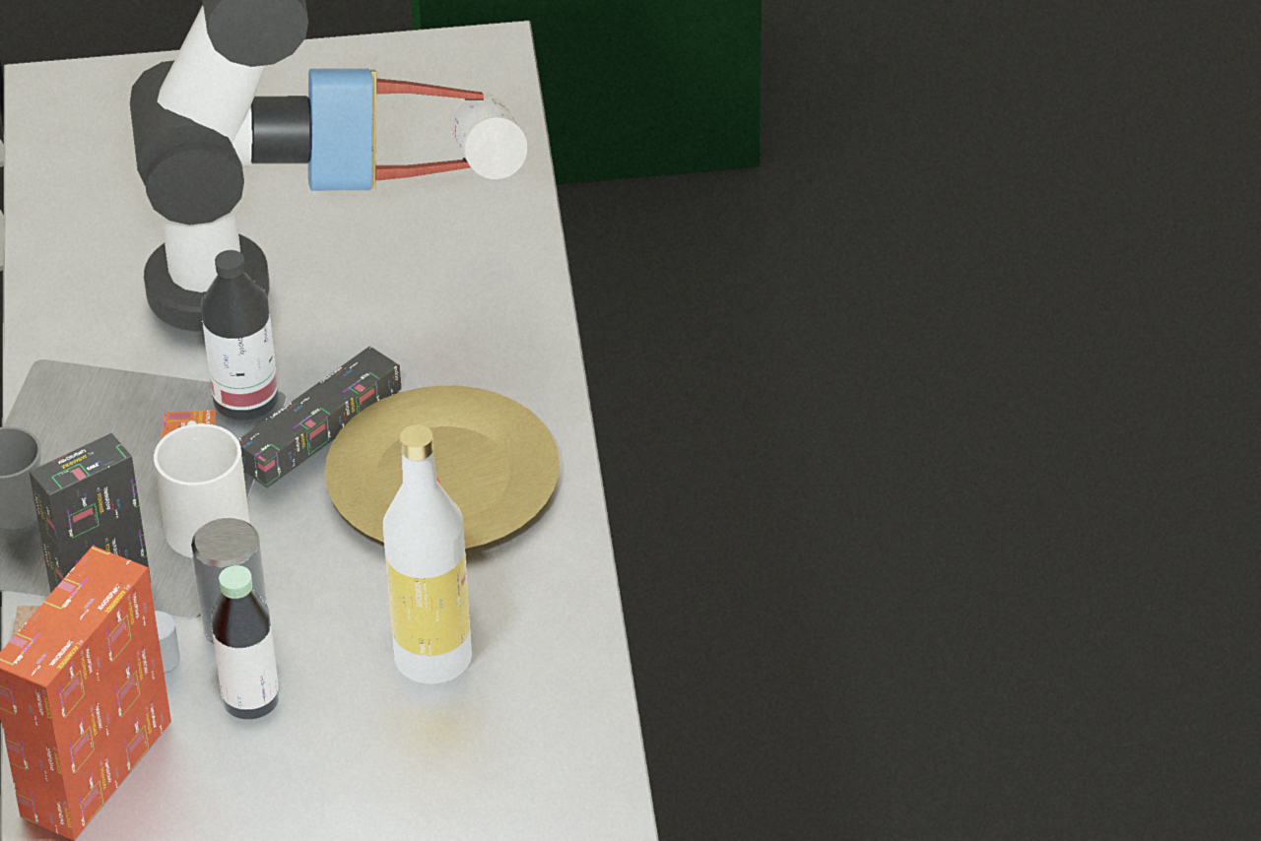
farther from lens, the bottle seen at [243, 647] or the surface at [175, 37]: the surface at [175, 37]
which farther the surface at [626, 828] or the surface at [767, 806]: the surface at [767, 806]
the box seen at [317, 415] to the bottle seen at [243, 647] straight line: 0.4 metres
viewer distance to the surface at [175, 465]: 3.8 metres
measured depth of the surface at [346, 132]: 3.9 metres
